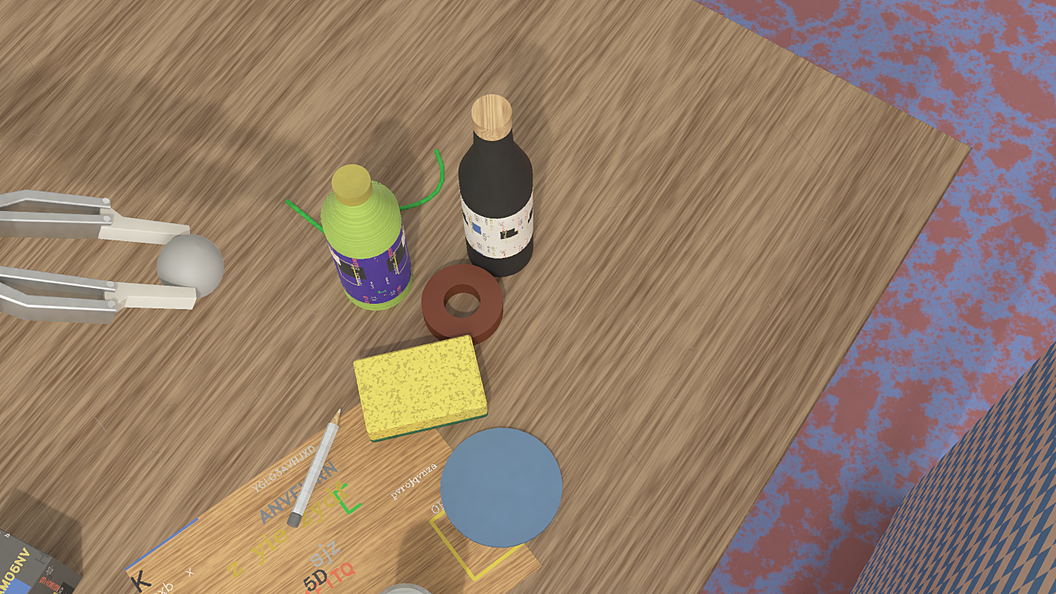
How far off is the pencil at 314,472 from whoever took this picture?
The range from the camera to the pencil at 314,472 is 1097mm.
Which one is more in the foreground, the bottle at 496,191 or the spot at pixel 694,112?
When the bottle at 496,191 and the spot at pixel 694,112 are compared by distance to the camera, the closer is the bottle at 496,191.
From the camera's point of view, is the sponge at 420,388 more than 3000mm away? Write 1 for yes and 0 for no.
0
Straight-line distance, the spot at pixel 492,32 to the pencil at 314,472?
The spot at pixel 492,32 and the pencil at 314,472 are 464mm apart.
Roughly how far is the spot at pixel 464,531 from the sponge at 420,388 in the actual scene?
The direct distance between the spot at pixel 464,531 and the sponge at 420,388 works out to 123mm.
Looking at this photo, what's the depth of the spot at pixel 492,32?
The camera sees the spot at pixel 492,32 at a depth of 1281mm.
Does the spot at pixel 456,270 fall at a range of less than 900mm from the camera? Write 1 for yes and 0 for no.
0
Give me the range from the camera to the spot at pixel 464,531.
The camera sees the spot at pixel 464,531 at a depth of 1081mm.
